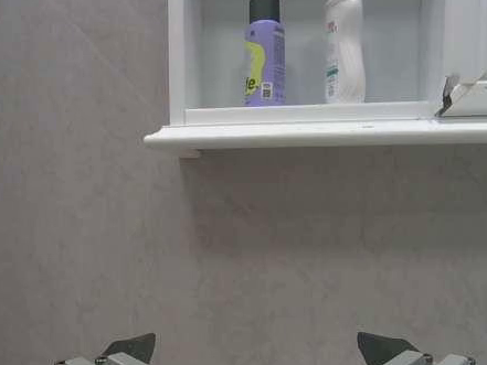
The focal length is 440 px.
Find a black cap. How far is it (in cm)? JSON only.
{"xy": [263, 4], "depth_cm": 46.3}
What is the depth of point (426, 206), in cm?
53.1
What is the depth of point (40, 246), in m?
0.617
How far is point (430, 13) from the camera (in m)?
0.465
